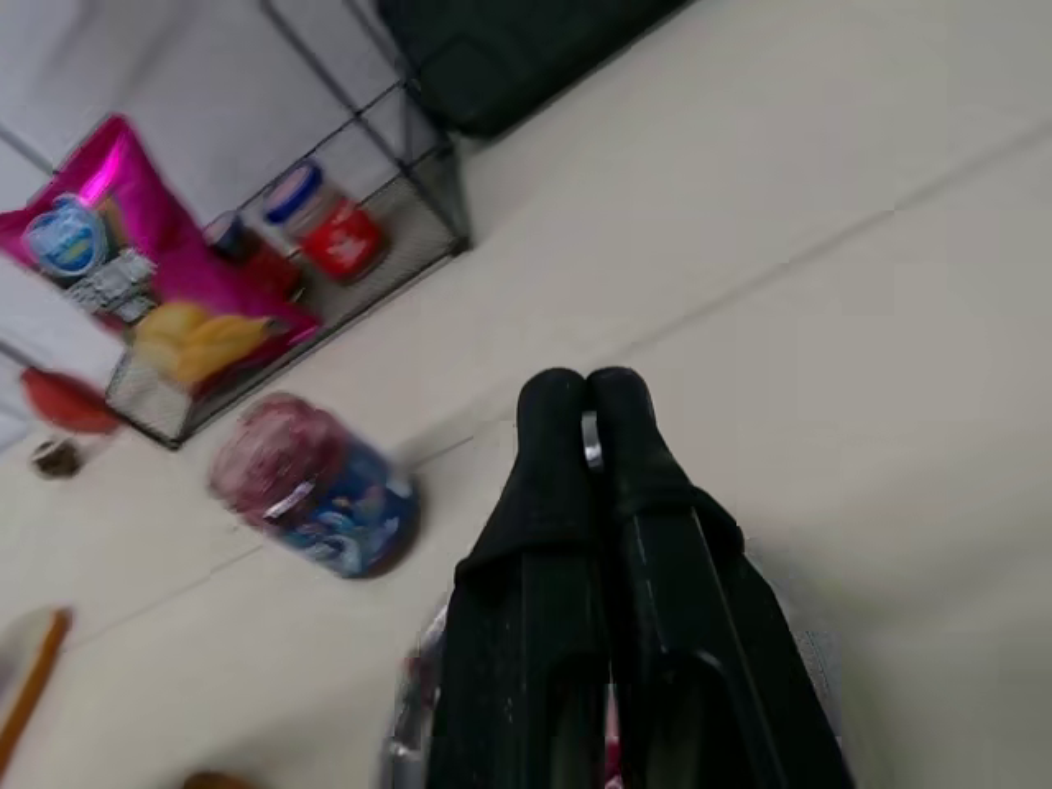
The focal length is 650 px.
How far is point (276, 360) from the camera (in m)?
0.514
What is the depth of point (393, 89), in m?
0.574
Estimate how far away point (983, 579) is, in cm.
17.0
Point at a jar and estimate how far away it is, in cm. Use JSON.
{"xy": [293, 472], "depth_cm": 26.6}
